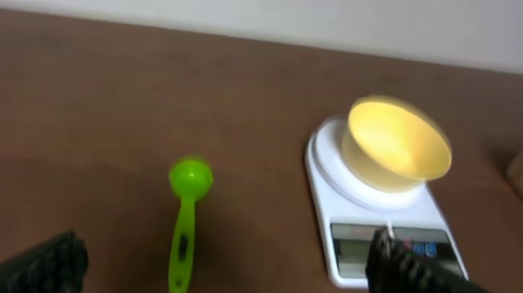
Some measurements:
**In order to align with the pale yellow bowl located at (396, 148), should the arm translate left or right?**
right

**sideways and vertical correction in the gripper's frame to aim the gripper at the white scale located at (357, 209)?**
right 146 mm; down 142 mm

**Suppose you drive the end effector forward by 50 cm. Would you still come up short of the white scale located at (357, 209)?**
nope

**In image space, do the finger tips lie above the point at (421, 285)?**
yep

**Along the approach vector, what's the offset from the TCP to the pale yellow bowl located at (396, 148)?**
269 mm

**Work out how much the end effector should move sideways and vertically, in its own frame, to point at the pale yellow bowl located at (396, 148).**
right 212 mm; down 98 mm

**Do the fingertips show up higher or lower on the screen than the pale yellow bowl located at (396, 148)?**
lower

